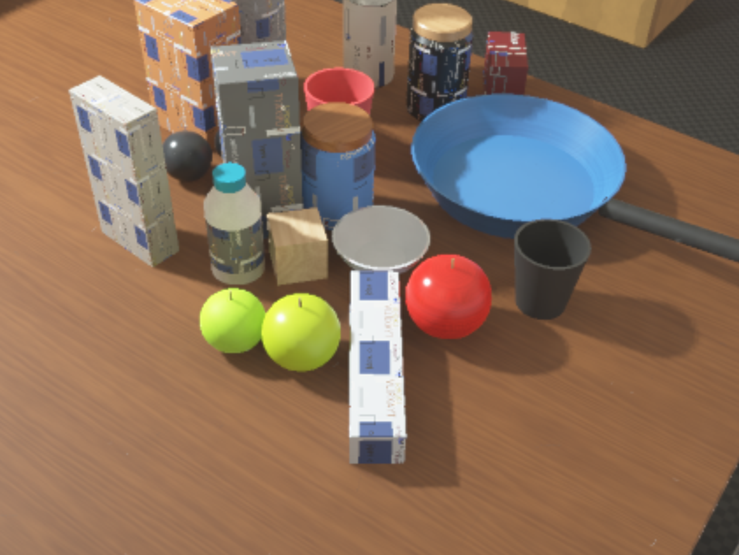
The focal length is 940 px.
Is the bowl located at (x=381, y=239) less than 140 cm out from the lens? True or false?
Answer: true
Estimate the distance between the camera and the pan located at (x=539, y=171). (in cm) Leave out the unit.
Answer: 109.4
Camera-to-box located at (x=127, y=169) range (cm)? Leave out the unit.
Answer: 88.9
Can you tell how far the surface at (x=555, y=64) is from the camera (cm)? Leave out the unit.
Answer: 256.7
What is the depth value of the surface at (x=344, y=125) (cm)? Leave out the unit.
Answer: 95.1
